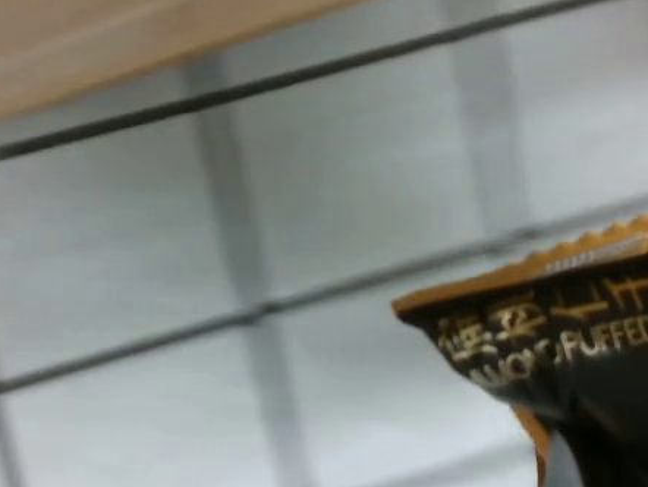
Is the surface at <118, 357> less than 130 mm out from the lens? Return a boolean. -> false
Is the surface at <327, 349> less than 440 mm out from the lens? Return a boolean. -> true
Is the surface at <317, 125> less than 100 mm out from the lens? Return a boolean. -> false
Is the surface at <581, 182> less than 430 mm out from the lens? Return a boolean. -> true
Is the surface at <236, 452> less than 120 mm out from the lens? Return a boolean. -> false
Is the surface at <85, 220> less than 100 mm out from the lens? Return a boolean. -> false
